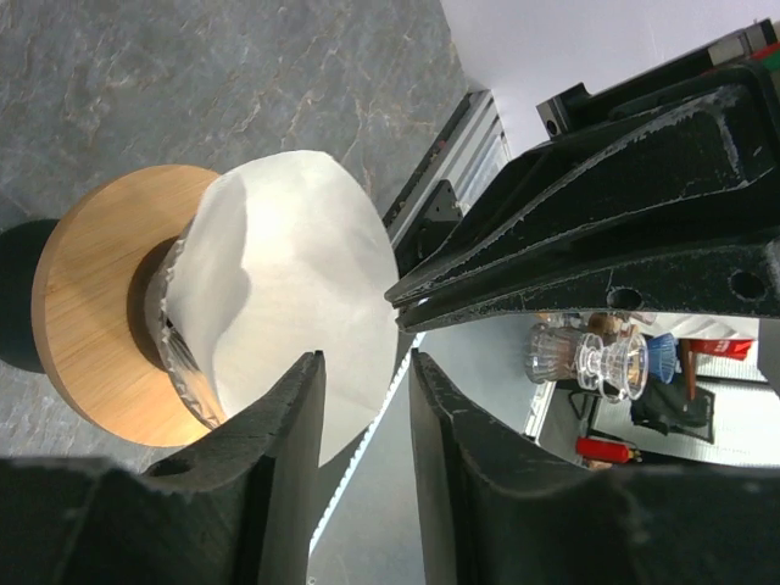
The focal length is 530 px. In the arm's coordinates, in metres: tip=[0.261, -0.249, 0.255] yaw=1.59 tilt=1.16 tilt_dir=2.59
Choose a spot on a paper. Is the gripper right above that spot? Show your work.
Paper: at (282, 277)
Where the gripper would land: (30, 327)
Gap right in the image ≈ -0.011 m (measured parallel to the ground, though from here the point appears right of the landing spot)
Gap up in the image ≈ 0.024 m
Image right, in the arm's axes = (cos(yaw), sin(yaw)) = (cos(1.59), sin(1.59)) = (-0.019, 1.000)
Image up, in the arm's axes = (-sin(yaw), cos(yaw)) = (-1.000, -0.019)
Move = gap right × image right + gap up × image up = -0.011 × (-0.019, 1.000) + 0.024 × (-1.000, -0.019) = (-0.024, -0.011) m
Goal = tip + move = (0.261, -0.249) + (-0.024, -0.011) = (0.237, -0.260) m
Distance to move = √((-0.024)² + (-0.011)²) = 0.026 m
Lined up (within 0.02 m)? 0.026 ≥ 0.02, so no
